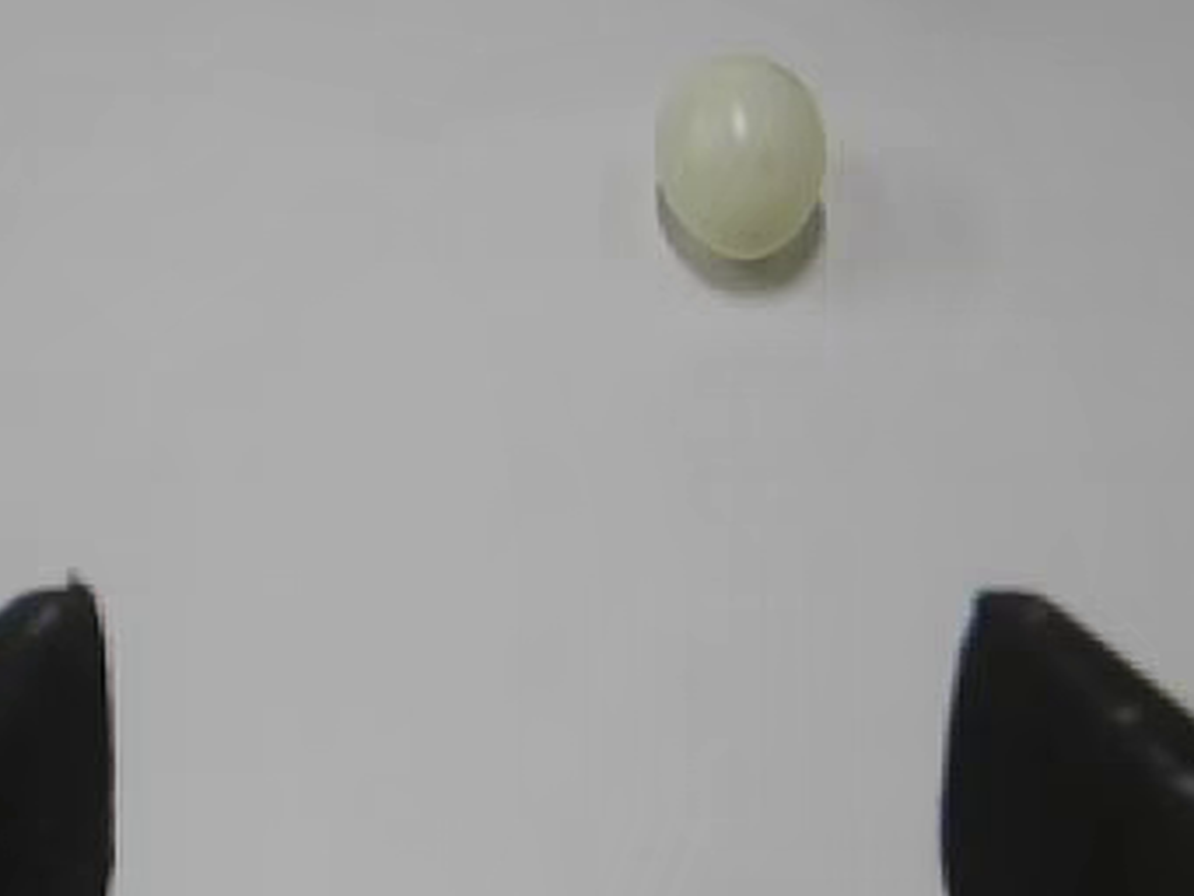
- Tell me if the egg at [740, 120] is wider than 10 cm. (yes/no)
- No.
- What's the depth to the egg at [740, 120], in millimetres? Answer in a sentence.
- The depth of the egg at [740, 120] is 445 mm.
